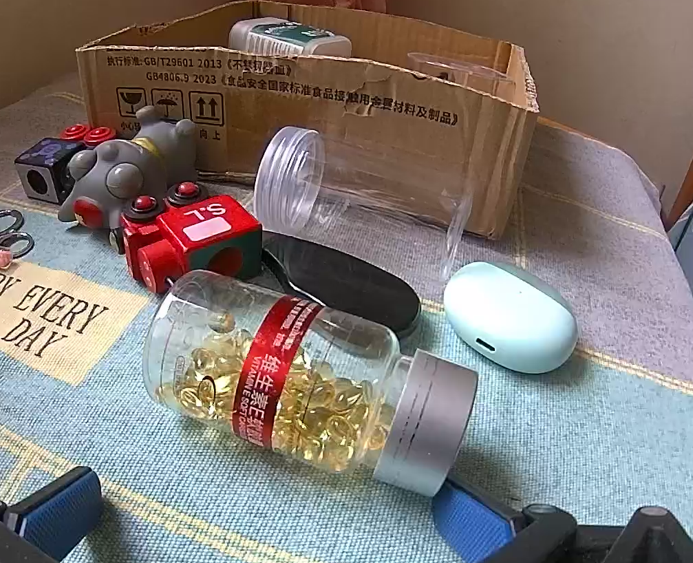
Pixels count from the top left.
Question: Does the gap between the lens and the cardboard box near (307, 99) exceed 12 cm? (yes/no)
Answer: yes

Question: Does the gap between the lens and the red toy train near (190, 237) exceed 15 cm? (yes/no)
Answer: yes

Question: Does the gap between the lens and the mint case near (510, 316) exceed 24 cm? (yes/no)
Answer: no

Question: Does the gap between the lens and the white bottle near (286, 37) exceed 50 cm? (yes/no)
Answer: no

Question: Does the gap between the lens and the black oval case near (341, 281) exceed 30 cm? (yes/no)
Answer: no

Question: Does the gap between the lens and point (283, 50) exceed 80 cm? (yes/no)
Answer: no

